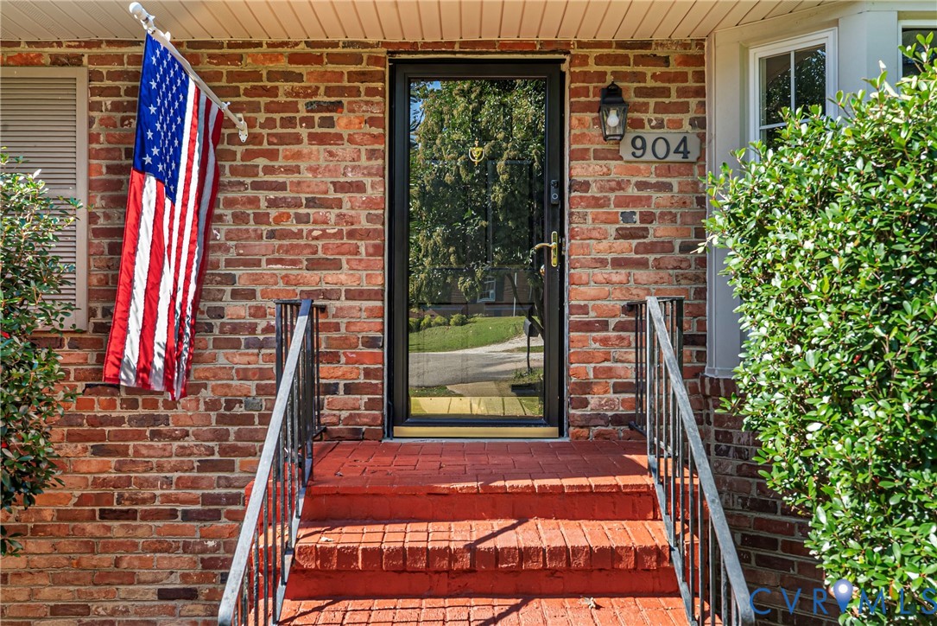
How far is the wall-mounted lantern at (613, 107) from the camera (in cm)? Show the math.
Edges: (613, 81), (607, 141)
Real size ≈ 32.0 cm
Size in the image = √((613 − 607)² + (141 − 81)²) = 60 px
Focal length ≈ 880 px
Distance = focal length × real size / size in the image = 880 × 32.0 / 60 = 469.3 cm
